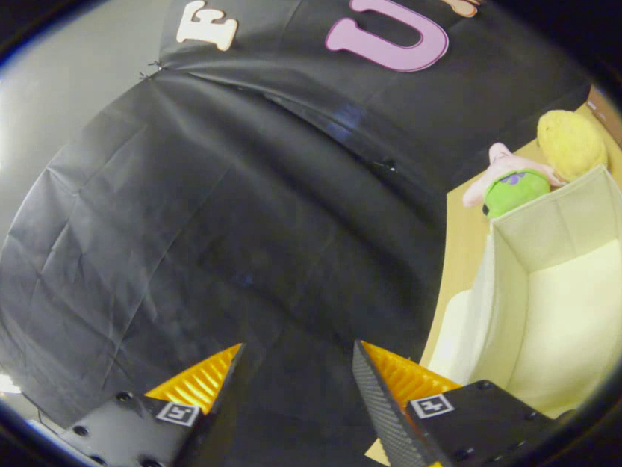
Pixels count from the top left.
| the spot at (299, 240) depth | 0.65 meters |
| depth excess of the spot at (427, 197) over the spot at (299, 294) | 0.15 meters |
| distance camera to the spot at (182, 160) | 0.61 meters |
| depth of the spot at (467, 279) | 0.43 meters |
